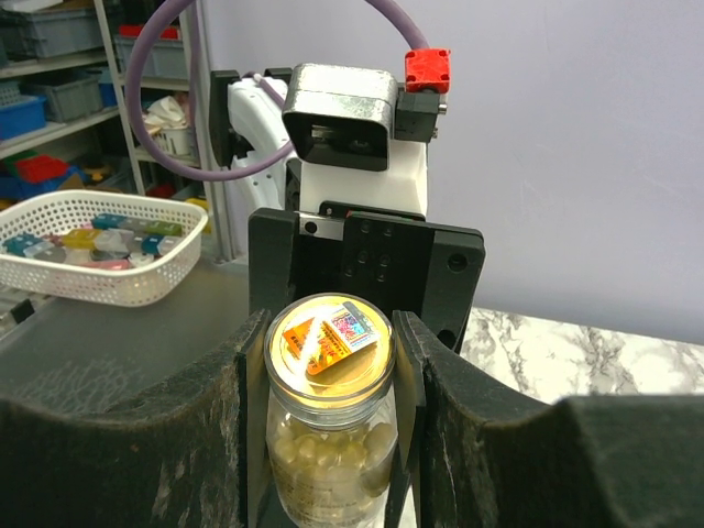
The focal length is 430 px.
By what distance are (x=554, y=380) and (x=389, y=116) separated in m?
0.553

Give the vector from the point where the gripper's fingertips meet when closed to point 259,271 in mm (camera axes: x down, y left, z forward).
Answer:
(-16, 35, 40)

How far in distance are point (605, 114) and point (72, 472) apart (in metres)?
0.679

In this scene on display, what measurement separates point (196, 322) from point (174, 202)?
0.266 meters

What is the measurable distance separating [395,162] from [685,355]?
687mm

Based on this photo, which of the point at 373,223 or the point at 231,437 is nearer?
the point at 231,437

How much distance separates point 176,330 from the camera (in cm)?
64.6

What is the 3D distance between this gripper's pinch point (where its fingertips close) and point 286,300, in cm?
4.7

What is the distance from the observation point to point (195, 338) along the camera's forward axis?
0.634 m

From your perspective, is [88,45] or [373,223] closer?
[373,223]

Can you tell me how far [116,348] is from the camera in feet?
2.006

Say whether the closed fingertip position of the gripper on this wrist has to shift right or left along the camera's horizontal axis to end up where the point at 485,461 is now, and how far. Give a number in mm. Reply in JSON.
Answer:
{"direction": "right", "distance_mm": 23}

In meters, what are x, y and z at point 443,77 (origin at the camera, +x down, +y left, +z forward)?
(-0.077, -0.037, 0.176)

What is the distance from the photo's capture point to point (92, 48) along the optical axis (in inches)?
83.42

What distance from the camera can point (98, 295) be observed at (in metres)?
0.675

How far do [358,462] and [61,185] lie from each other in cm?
244.0

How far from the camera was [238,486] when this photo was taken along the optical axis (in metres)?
0.092

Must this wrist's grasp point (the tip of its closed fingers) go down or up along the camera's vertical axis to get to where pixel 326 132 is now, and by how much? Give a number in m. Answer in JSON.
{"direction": "up", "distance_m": 0.071}

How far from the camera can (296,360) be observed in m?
0.125

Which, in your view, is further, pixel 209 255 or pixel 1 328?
pixel 209 255

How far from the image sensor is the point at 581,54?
1.780ft

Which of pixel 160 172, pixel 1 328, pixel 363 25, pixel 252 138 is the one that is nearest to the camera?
pixel 252 138

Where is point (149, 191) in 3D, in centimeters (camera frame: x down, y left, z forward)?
(-46.2, 127.9, 268.7)

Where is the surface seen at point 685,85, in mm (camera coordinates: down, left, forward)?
(-226, -415, 535)

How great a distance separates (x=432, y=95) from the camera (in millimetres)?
169

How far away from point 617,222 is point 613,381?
231mm

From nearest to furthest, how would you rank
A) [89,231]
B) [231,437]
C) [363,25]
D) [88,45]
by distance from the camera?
[231,437] < [363,25] < [89,231] < [88,45]
